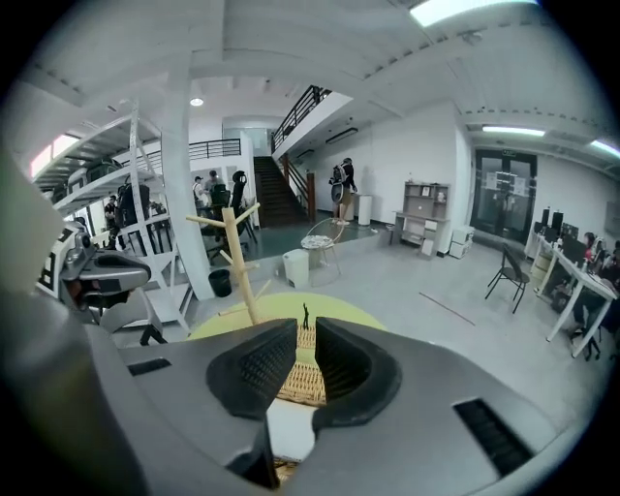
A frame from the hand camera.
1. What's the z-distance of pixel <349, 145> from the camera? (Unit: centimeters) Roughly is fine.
Its depth is about 364 centimeters.
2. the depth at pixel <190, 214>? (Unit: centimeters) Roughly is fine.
Close to 121 centimeters.
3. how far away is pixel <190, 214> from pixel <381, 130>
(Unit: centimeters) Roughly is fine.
398 centimeters
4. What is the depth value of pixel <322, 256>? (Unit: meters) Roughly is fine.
Maybe 2.15 meters.
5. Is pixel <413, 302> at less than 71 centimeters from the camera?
no
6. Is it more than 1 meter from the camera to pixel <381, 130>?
yes
